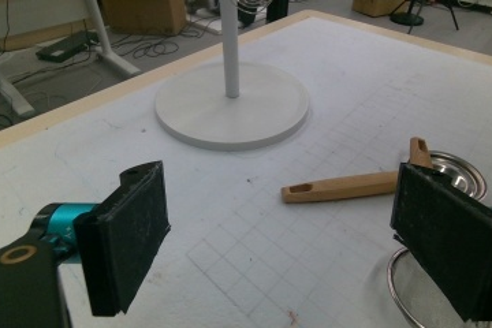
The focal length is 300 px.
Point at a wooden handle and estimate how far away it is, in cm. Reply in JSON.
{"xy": [376, 183], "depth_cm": 28.3}
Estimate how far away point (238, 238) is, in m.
0.258
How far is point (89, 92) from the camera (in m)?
1.602
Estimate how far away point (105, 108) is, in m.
0.402
